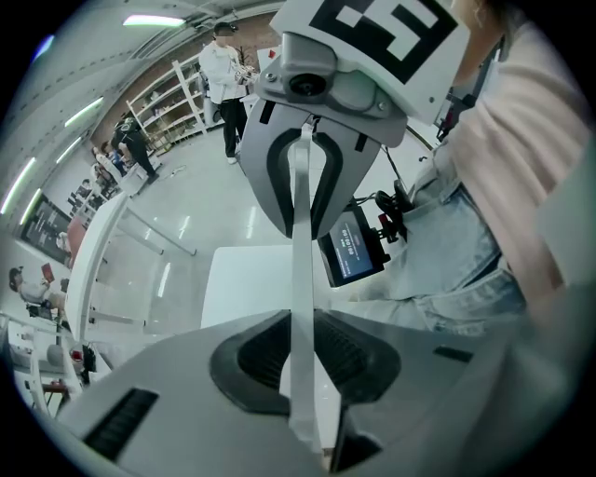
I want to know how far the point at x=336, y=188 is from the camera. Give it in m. 0.100 meters
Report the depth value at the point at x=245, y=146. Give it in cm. 8.3 centimeters
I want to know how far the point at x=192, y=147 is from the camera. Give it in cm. 239.6 centimeters
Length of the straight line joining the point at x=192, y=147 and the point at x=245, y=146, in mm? 3928 millimeters
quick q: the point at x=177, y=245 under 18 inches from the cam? No
